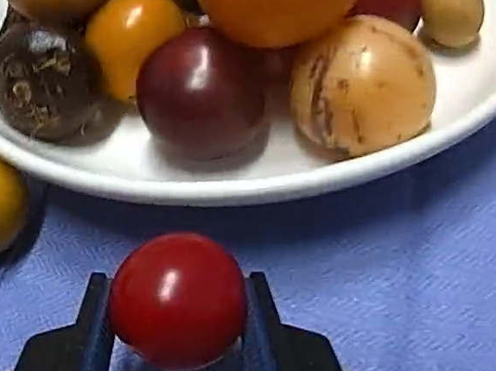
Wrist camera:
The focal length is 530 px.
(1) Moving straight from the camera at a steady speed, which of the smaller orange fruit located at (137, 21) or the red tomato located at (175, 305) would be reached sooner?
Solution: The red tomato
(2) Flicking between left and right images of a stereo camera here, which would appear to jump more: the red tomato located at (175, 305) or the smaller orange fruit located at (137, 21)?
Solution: The red tomato
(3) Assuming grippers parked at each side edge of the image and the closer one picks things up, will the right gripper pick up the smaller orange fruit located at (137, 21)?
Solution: No
